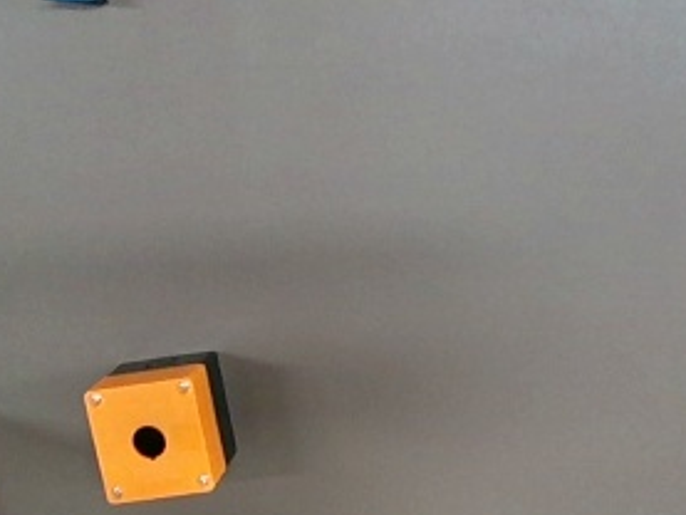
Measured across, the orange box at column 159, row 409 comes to 3.3 inches.
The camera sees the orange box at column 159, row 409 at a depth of 24.2 inches.
